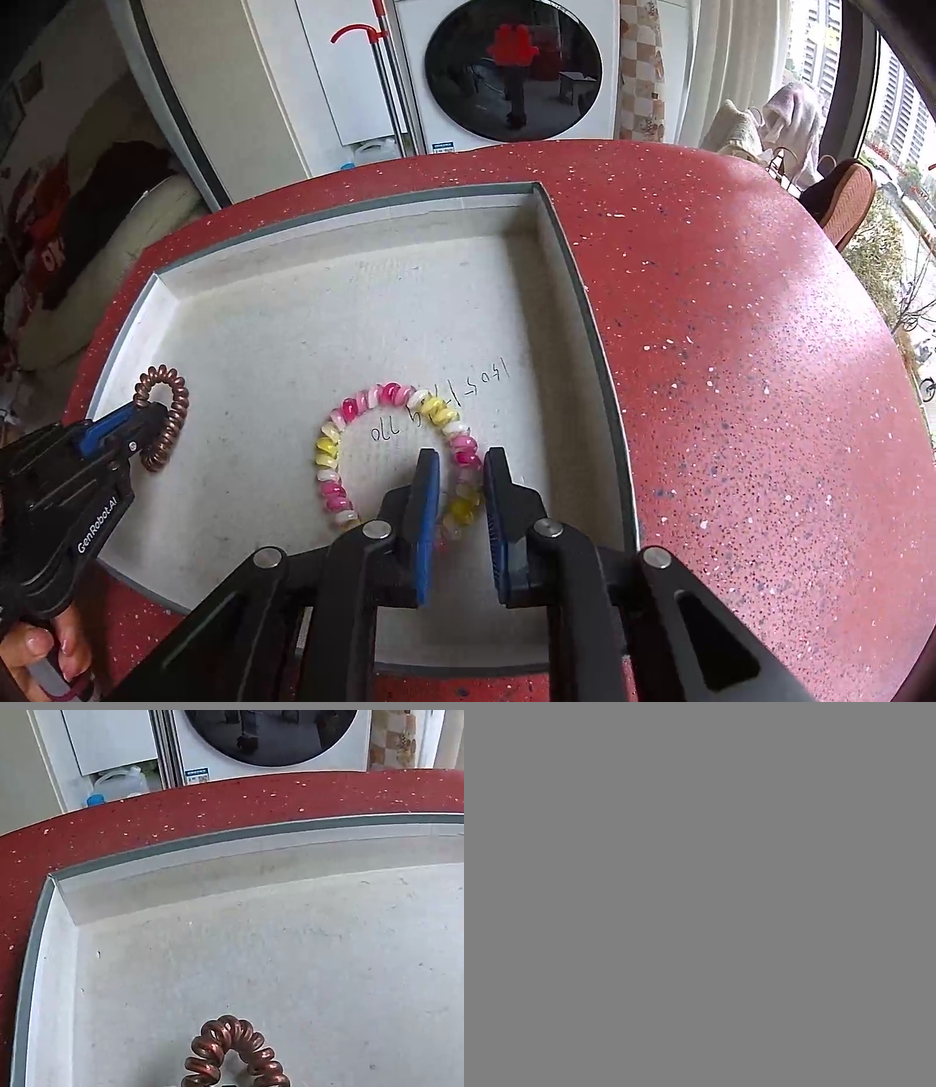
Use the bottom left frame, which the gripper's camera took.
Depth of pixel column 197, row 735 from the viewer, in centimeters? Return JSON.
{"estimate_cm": 102.6}
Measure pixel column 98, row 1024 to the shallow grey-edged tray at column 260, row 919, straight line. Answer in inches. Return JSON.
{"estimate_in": 3.5}
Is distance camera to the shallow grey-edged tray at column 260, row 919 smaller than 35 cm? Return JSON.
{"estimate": true}
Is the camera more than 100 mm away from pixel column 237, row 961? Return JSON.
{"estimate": true}
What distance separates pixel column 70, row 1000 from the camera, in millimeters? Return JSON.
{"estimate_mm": 157}
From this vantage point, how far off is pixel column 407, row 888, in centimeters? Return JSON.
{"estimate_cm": 19.9}
